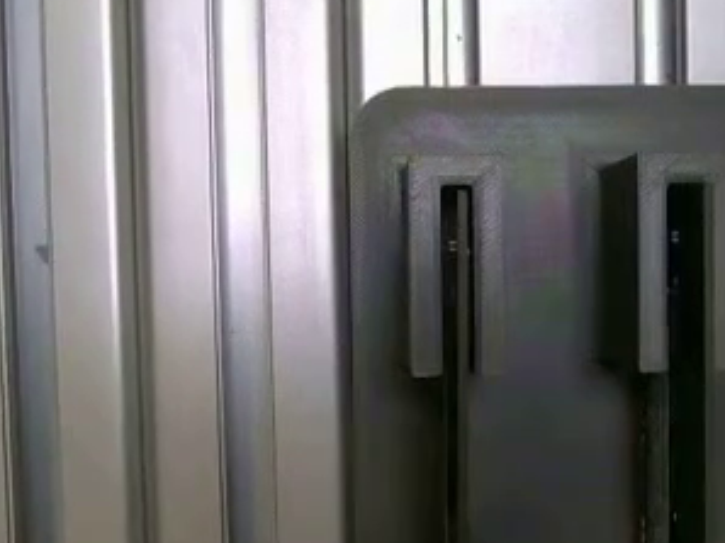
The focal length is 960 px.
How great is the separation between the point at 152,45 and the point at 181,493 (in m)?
0.084

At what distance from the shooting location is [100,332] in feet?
0.591

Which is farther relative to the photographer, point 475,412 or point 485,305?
point 475,412

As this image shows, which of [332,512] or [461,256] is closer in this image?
[461,256]

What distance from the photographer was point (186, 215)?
181 millimetres

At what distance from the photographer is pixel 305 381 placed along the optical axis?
17.9cm

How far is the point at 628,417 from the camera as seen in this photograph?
6.77 inches

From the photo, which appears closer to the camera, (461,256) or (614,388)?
(461,256)

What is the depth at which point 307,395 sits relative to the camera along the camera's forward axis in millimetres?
179

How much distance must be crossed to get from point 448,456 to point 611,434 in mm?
30

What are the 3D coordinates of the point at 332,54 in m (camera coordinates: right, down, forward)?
(-0.006, -0.040, 0.181)

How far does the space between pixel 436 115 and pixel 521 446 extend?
62mm

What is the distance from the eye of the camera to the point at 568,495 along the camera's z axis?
0.172m

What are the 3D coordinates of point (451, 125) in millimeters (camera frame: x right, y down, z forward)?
(16, -26, 173)

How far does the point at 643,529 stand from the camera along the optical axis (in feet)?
0.553

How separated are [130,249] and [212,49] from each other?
41 millimetres

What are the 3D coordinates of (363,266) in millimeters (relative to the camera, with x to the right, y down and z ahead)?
(0, -1, 175)

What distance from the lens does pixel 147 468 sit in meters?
0.181

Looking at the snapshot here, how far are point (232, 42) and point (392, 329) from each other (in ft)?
0.203

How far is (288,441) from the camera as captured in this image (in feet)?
0.588

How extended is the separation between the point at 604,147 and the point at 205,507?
100mm
